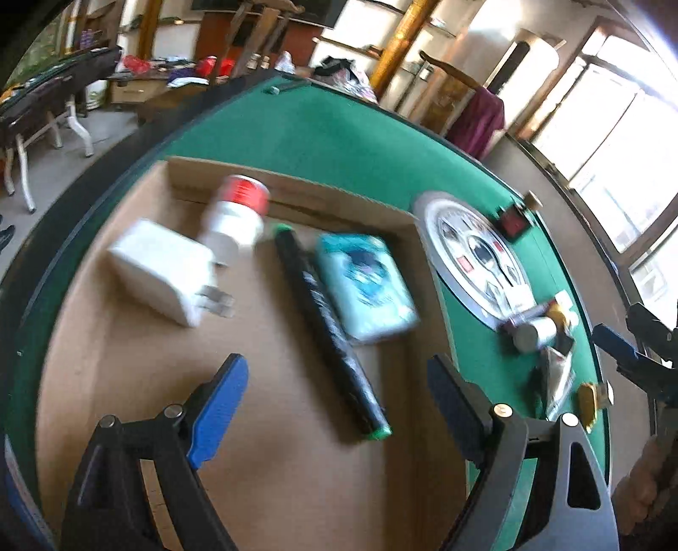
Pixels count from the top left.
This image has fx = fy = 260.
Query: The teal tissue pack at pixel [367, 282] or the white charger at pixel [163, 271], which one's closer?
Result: the white charger
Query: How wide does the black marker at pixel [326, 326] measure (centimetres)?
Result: 1.7 cm
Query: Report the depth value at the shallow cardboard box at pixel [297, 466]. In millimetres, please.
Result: 106 mm
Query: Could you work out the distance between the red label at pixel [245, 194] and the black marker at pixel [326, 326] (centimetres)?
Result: 9.6 cm
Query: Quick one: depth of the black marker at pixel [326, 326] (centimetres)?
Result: 13.9 cm
